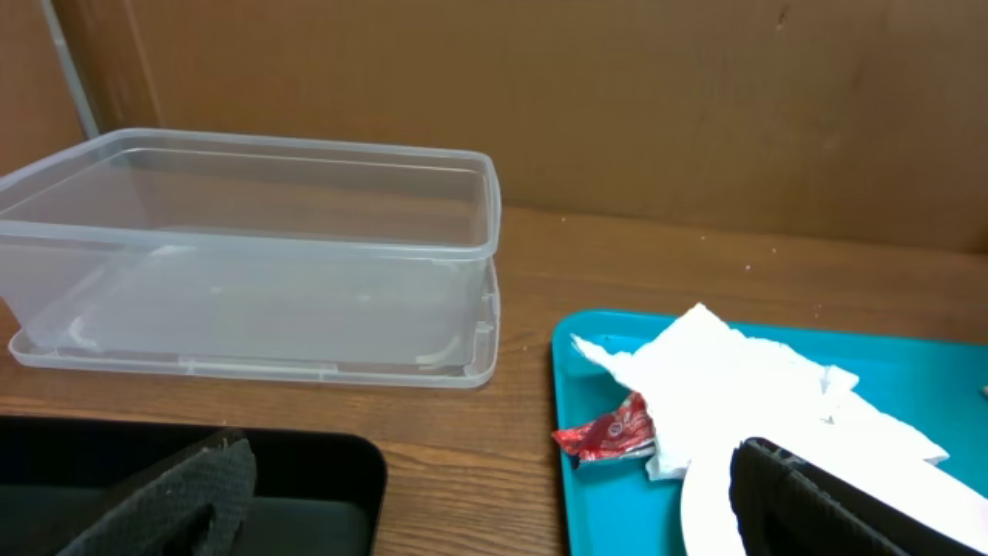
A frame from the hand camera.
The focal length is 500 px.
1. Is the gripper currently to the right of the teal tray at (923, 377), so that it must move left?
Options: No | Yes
No
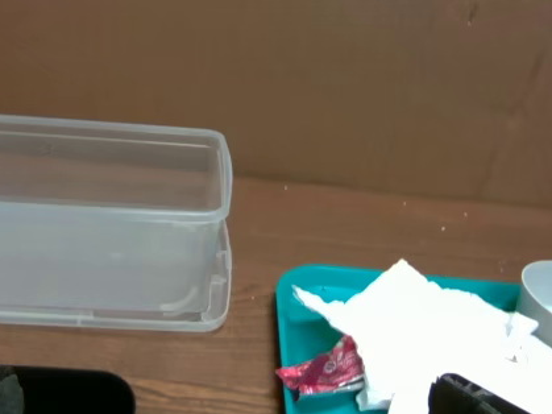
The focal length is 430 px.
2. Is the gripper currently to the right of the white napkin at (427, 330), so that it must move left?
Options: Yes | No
No
